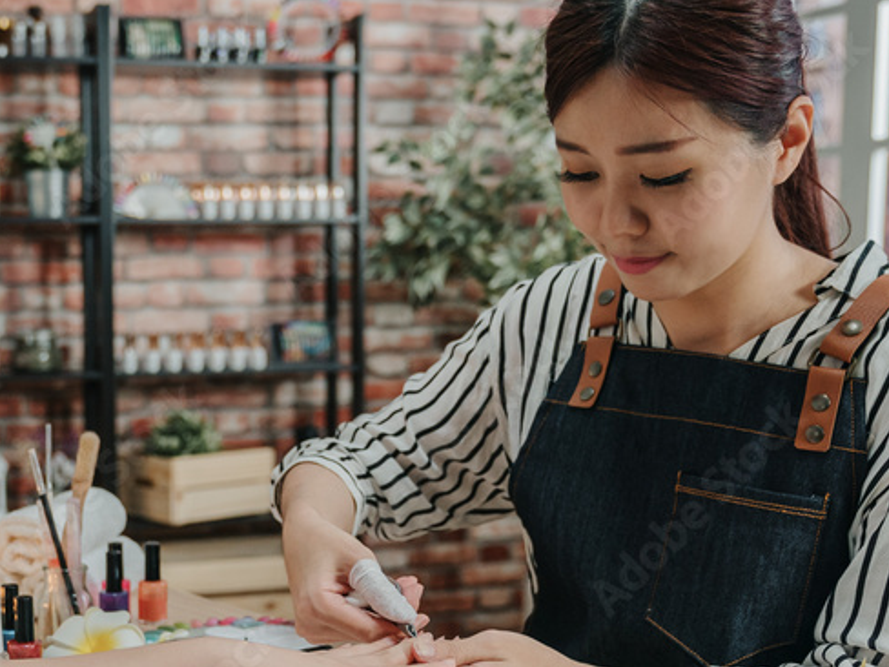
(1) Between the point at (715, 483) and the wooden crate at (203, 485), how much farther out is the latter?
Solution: 2.13 meters
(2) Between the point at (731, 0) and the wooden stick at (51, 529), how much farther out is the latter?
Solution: 0.21 meters
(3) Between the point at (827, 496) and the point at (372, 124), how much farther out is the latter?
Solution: 2.50 meters
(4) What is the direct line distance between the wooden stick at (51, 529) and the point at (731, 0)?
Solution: 0.66 meters
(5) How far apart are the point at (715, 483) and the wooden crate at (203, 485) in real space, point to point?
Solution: 2.18 meters
